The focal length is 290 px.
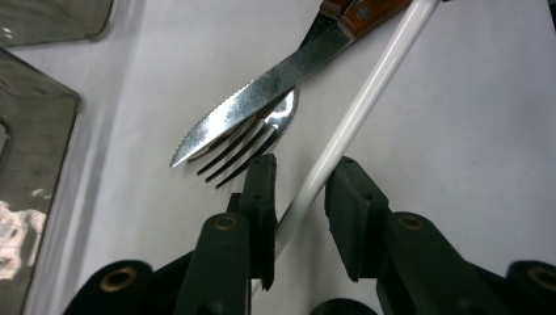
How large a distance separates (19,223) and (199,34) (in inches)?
5.24

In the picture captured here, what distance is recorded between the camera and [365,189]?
75 mm

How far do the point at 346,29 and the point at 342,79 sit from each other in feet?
0.08

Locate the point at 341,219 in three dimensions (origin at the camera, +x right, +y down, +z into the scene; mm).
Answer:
(19, 18, 83)

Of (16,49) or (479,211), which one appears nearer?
(479,211)

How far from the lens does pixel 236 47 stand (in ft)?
0.52

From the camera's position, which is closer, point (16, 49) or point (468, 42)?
point (468, 42)

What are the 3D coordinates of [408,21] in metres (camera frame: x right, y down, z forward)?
(0.033, -0.035, 0.072)

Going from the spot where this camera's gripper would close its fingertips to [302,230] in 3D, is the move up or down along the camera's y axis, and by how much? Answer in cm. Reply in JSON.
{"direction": "down", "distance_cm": 2.4}

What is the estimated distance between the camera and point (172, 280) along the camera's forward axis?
0.06 metres

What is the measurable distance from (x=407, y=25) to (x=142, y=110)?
0.14 meters

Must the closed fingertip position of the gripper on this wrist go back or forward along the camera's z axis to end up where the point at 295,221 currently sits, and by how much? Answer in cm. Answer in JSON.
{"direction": "back", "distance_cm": 2.4}

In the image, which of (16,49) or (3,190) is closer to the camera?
(3,190)

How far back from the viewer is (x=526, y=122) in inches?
4.65

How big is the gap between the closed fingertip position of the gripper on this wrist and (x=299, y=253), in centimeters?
3.5

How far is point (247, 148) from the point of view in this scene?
0.14 m

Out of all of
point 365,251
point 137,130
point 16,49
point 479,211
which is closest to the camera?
point 365,251

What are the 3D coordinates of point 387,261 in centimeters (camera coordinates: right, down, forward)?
(2.6, 2.5, 6.8)

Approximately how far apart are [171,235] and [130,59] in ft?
0.36

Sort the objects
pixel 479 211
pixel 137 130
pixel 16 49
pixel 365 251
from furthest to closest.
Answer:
pixel 16 49, pixel 137 130, pixel 479 211, pixel 365 251

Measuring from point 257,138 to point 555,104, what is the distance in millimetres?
128

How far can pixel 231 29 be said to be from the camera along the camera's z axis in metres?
0.16

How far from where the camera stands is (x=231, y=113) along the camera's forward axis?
138 millimetres

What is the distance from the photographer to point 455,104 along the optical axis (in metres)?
0.13

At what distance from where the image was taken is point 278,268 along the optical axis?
0.400ft

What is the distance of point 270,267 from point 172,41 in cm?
15.0

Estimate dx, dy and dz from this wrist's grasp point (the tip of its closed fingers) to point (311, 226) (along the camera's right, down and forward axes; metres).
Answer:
(0.005, 0.022, 0.010)
